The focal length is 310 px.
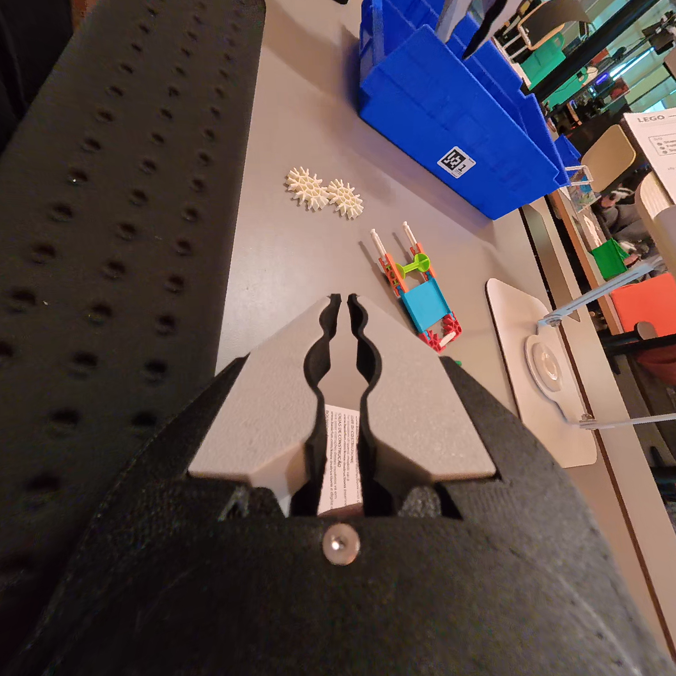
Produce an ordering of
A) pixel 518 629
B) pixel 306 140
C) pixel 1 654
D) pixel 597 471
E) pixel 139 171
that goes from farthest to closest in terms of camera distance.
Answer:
pixel 597 471 > pixel 306 140 > pixel 139 171 > pixel 1 654 > pixel 518 629

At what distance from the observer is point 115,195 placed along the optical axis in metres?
0.15

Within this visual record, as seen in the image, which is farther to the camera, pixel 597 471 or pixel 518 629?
pixel 597 471

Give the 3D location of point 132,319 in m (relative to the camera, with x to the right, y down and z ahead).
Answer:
(-0.089, -0.009, 0.138)

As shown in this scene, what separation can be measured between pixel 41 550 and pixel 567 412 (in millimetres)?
464

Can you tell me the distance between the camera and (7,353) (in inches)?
4.45

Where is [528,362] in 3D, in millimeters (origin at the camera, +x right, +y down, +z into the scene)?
(224, 28, 366)

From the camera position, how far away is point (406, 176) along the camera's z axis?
0.37 m

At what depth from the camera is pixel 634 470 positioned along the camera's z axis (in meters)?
0.46

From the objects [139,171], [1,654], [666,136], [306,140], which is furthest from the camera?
[666,136]

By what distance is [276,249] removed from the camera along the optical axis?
0.22 meters

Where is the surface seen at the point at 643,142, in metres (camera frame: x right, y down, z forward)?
(0.329, -0.210, 0.322)

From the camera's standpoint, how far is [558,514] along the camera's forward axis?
0.06m

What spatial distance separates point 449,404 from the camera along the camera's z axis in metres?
0.08

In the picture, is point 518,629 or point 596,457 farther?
point 596,457

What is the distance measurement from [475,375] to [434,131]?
11.02 inches

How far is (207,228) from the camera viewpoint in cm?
17.3

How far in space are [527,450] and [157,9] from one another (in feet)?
1.05

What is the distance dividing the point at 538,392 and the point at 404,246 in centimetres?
23.3

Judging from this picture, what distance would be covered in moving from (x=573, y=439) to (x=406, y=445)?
412 millimetres

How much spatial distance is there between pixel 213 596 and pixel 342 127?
1.245 feet

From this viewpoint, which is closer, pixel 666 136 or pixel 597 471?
pixel 666 136

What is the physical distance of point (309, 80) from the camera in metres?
0.32
